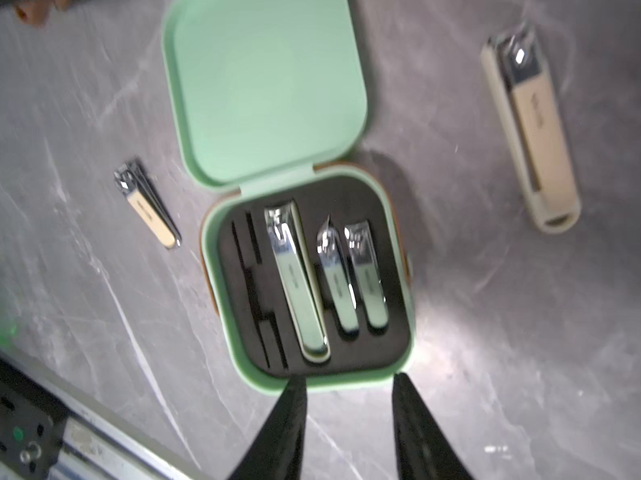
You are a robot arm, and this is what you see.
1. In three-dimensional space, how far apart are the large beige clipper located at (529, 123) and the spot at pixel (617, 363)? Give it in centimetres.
approximately 11.9 cm
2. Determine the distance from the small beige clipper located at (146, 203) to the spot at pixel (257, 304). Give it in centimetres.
approximately 9.4 cm
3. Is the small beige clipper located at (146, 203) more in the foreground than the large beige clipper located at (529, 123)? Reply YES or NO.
NO
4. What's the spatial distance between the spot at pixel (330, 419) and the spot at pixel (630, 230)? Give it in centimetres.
approximately 18.3 cm
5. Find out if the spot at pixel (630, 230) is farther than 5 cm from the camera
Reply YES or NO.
YES
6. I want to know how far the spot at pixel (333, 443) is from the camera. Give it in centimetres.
approximately 17.2 cm
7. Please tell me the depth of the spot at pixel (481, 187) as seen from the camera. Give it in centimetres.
approximately 13.3 cm
